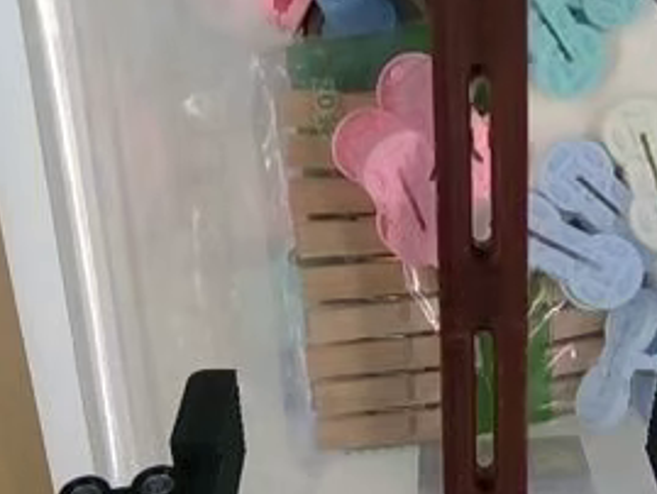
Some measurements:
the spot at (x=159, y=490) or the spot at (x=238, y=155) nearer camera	The spot at (x=159, y=490).
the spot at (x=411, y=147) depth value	12.6 inches.
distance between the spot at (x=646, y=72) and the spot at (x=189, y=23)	6.8 inches.
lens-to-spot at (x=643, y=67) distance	13.8 inches.
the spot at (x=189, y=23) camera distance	14.8 inches.
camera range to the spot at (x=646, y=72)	13.8 inches.
